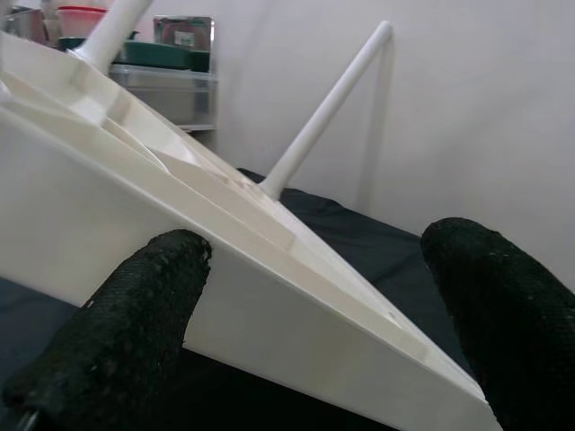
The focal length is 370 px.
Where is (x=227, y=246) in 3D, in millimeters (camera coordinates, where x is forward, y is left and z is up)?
(103, 17, -10)

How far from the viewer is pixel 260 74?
860 millimetres

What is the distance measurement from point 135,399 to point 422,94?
0.626m

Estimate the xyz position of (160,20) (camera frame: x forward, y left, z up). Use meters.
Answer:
(1.112, 0.389, 0.585)

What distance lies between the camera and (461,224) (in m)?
0.091

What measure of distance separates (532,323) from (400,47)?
2.093 ft

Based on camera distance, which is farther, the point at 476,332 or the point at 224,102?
the point at 224,102

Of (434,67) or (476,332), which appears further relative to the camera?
(434,67)

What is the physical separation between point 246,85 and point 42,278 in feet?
2.857

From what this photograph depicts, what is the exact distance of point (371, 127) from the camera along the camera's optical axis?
0.665m

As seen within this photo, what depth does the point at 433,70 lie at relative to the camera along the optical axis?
57.7 centimetres

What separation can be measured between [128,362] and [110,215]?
45 millimetres

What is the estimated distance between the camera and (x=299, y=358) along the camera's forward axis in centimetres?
12.9

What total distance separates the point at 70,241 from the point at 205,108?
0.948 m

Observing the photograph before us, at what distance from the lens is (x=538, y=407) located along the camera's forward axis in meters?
0.061

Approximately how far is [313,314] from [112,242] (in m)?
0.066

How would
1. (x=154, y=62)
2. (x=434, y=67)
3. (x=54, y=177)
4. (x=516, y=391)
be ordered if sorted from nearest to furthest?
1. (x=516, y=391)
2. (x=54, y=177)
3. (x=434, y=67)
4. (x=154, y=62)

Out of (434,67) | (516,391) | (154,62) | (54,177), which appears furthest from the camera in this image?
(154,62)

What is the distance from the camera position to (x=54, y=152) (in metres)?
0.085

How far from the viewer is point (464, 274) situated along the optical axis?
81 millimetres

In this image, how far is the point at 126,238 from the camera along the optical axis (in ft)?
0.312

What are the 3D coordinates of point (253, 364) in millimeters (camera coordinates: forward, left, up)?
(123, 12, -51)

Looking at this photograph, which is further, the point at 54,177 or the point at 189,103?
the point at 189,103
